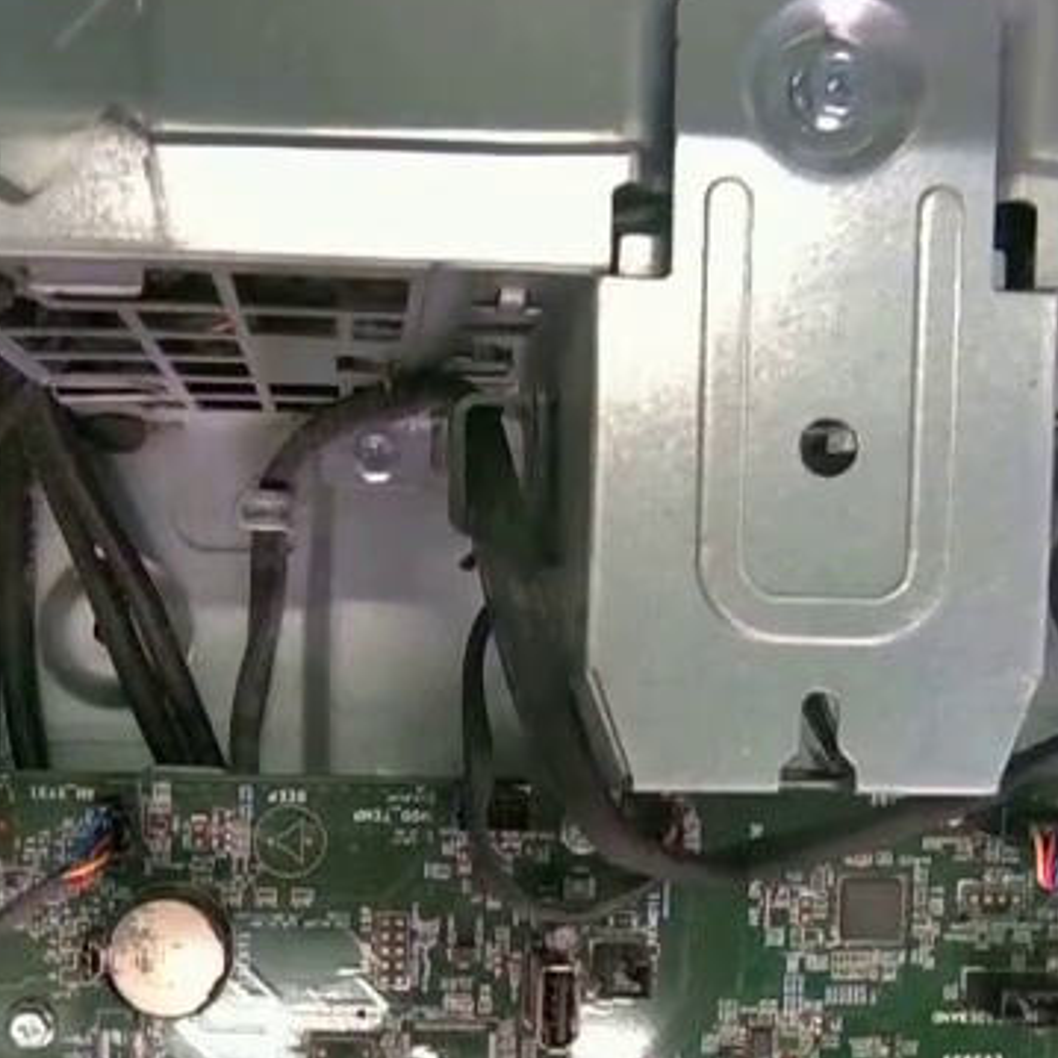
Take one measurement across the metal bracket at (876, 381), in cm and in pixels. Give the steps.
True size ~ 4.8 cm
Opposite edges: (595, 373), (1046, 386)
Size in pixels = sqrt((1046 - 595)**2 + (386 - 373)**2) = 451 px
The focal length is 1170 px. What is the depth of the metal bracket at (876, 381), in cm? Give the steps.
Depth = focal length * true size / size in pixels = 1170 * 4.8 / 451 = 12.5 cm
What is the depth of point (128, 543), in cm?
20.9
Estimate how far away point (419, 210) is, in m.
0.12
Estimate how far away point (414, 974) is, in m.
0.21
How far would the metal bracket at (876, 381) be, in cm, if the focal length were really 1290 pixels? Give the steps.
Depth = focal length * true size / size in pixels = 1290 * 4.8 / 451 = 13.7 cm
